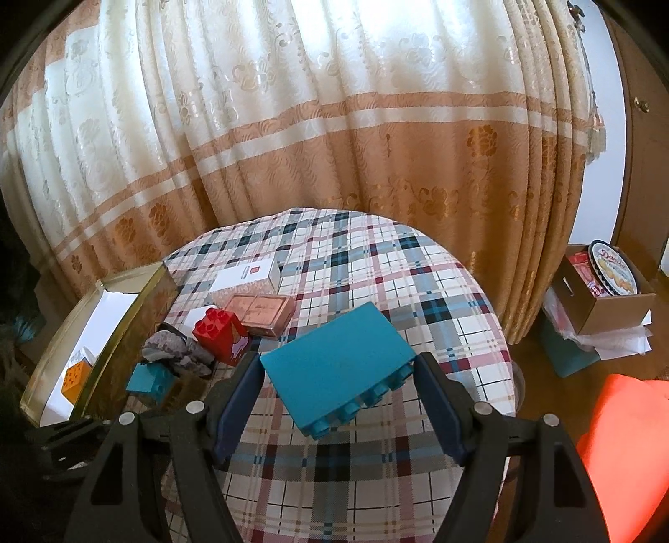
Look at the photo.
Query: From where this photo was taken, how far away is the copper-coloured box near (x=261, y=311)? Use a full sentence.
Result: In camera coordinates, the copper-coloured box near (x=261, y=311) has a depth of 22.6 centimeters.
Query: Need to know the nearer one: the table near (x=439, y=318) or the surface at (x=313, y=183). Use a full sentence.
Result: Measured from the camera, the closer of the table near (x=439, y=318) and the surface at (x=313, y=183) is the table near (x=439, y=318).
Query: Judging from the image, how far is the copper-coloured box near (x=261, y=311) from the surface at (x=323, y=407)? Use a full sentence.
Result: The distance from the copper-coloured box near (x=261, y=311) to the surface at (x=323, y=407) is 14.7 centimeters.
